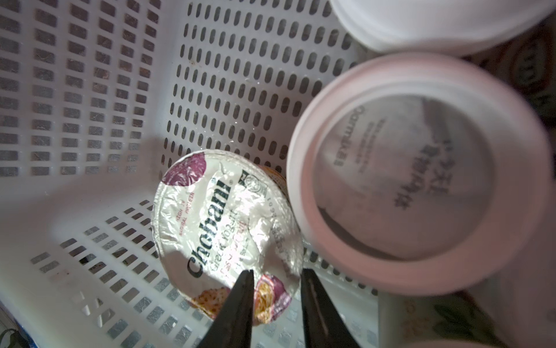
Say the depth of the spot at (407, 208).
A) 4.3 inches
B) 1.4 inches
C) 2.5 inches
C)
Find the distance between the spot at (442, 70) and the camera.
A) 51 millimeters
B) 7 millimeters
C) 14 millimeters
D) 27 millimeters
A)
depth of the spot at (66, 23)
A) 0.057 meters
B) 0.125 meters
B)
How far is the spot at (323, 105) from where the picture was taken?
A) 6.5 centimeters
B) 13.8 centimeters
A)
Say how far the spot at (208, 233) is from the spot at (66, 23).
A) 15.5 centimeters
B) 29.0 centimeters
A)
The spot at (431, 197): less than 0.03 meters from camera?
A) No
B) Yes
A)
